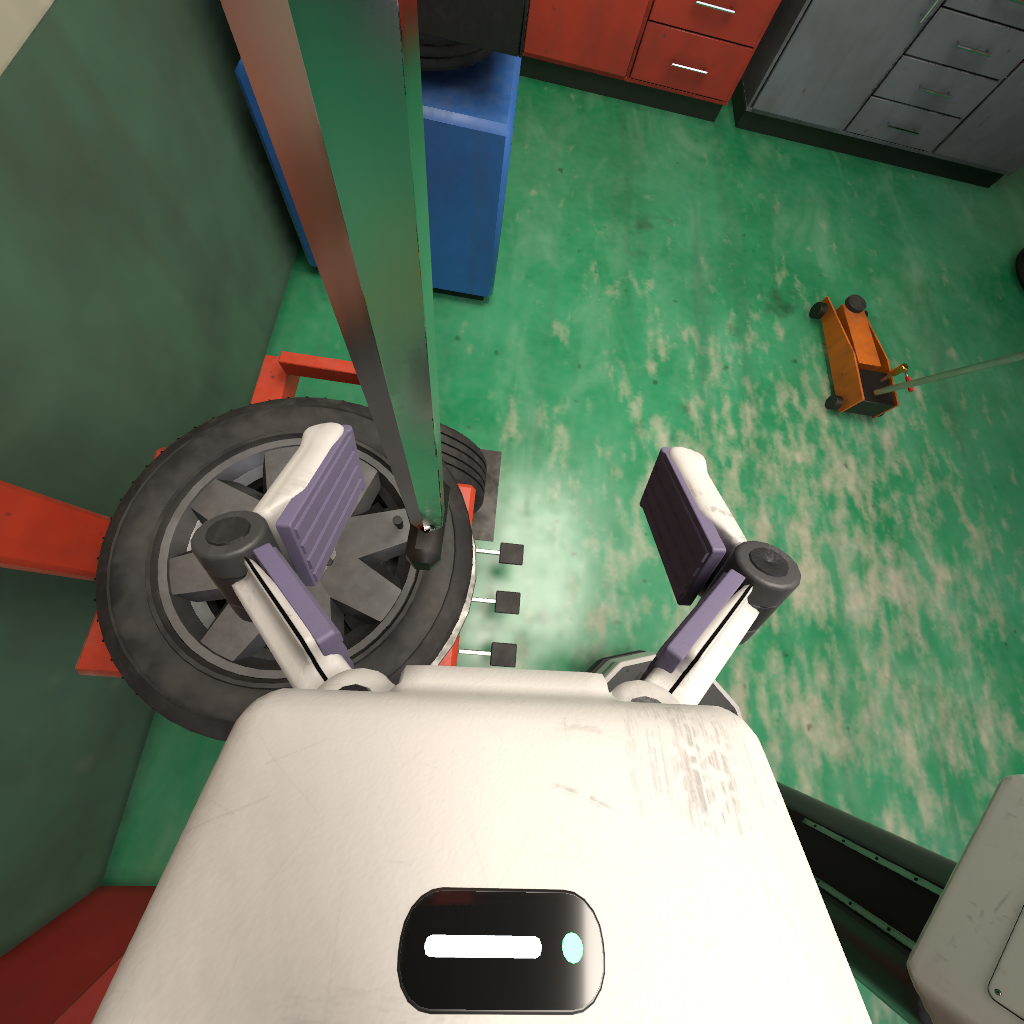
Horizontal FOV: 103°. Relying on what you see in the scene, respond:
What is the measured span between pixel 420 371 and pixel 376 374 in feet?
0.056

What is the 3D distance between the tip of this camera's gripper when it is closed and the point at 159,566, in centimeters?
72.2

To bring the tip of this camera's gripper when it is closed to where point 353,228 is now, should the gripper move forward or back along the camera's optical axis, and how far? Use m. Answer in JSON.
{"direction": "back", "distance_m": 0.035}

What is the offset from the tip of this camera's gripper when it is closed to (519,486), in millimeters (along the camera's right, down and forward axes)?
(32, -88, 1509)

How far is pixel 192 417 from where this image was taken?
1.270 metres

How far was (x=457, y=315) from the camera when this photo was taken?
1.841 meters

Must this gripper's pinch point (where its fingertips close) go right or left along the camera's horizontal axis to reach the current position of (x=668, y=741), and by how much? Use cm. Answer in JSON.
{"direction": "right", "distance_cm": 2.2}

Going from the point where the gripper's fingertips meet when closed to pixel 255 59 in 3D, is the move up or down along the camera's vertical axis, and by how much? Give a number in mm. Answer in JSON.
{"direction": "up", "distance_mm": 70}

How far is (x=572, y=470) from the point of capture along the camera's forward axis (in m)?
1.699

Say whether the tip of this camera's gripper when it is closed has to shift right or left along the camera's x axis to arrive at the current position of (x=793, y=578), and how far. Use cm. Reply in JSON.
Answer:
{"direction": "right", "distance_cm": 6.5}

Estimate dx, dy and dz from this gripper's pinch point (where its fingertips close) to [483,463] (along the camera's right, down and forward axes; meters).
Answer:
(-0.085, -0.133, 1.104)

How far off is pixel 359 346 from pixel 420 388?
3.2cm

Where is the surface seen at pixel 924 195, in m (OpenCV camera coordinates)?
(2.671, -2.049, 2.625)

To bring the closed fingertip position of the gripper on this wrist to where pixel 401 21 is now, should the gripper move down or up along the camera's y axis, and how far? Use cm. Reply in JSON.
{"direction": "up", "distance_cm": 7.2}

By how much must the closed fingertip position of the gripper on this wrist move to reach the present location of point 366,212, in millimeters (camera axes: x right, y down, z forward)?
(-34, -57, -37)

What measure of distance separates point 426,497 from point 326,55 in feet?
0.814

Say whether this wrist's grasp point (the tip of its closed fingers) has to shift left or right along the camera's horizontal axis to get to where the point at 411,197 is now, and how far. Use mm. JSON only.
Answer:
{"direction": "left", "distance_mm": 23}

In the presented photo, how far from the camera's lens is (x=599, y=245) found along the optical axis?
209.0 cm

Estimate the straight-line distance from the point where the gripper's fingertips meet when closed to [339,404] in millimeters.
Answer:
691

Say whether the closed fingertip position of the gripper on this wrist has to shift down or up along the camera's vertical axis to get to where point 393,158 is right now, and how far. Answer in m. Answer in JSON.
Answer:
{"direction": "up", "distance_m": 0.063}
